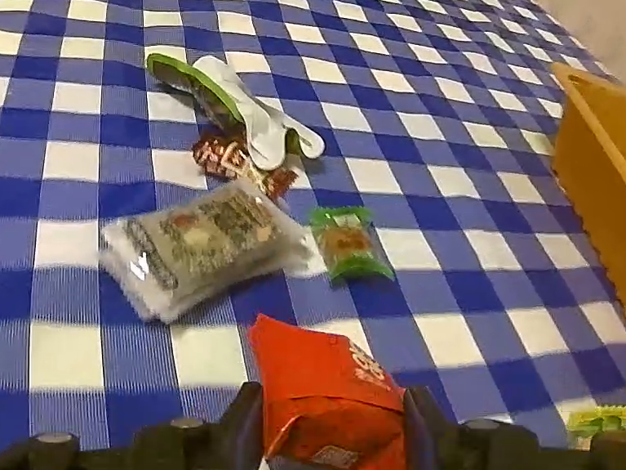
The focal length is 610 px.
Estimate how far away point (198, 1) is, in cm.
43.1
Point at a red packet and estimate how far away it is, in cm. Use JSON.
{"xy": [333, 412], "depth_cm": 13.9}
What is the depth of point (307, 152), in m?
0.312
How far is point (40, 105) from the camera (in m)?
0.291
